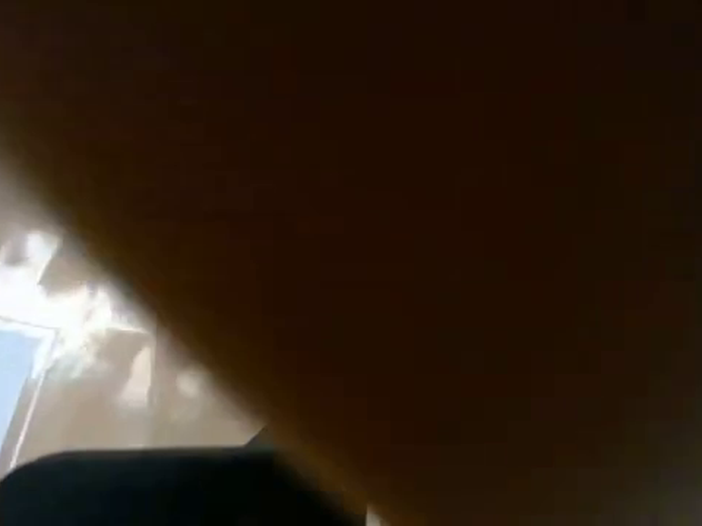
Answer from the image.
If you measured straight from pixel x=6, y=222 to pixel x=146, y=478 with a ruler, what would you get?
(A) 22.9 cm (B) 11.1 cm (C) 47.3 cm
B
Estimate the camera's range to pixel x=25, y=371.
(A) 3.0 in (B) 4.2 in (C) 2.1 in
B
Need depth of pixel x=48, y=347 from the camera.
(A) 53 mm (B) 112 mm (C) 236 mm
B
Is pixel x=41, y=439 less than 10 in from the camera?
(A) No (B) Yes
B
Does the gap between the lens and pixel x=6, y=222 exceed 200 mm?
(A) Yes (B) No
B
